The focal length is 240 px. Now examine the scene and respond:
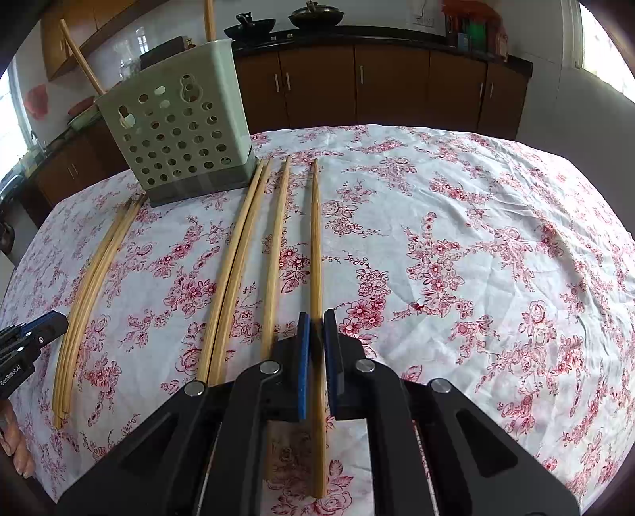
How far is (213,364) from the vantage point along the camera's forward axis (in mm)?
115

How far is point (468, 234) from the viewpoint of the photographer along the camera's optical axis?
16.3 cm

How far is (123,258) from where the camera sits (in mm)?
179

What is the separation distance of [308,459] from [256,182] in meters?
0.21

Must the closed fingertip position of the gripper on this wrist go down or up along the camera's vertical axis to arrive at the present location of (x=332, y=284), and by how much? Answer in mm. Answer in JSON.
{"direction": "up", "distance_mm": 21}

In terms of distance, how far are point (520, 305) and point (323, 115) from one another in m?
1.35

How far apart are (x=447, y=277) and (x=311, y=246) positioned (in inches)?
3.65

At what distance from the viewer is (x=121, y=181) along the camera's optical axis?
0.978 ft

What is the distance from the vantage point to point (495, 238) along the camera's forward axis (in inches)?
6.22

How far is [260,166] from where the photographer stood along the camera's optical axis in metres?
0.23

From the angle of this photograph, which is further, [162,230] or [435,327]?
[162,230]

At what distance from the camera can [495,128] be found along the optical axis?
1.11 meters

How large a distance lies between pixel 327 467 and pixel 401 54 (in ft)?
4.78

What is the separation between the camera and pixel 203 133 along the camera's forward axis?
6.93 inches

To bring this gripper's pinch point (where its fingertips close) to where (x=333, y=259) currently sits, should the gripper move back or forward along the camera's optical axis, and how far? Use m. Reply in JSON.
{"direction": "forward", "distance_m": 0.029}

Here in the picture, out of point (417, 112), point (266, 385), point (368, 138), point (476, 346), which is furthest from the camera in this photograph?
point (417, 112)

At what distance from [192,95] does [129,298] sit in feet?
0.55

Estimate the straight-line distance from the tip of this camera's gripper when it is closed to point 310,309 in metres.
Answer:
0.01

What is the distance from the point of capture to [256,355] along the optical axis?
0.399 ft

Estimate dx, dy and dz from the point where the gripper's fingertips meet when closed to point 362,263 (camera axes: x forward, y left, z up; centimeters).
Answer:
(2.5, -2.8, 3.3)

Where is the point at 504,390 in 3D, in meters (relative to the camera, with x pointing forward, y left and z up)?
(0.089, -0.102, -0.073)

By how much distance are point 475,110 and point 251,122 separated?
134.8cm

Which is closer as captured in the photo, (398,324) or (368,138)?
(398,324)

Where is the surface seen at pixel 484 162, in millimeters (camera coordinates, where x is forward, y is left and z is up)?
(235, -208, 119)

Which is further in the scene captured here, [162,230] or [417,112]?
[417,112]

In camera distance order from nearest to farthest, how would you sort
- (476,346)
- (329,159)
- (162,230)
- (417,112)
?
(476,346) < (162,230) < (329,159) < (417,112)

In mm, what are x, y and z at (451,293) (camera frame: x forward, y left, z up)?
(133, -83, -22)
